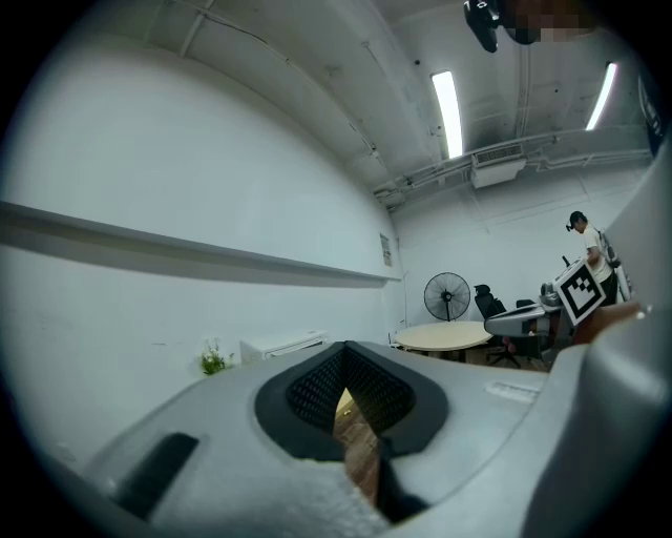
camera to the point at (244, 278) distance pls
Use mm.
936 millimeters

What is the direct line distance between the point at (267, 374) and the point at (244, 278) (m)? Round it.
1.05 meters

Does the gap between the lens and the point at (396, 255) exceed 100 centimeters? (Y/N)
Y

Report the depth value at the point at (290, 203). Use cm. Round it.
116 centimeters

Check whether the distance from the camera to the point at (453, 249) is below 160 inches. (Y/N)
Y

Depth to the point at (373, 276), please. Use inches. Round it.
87 inches

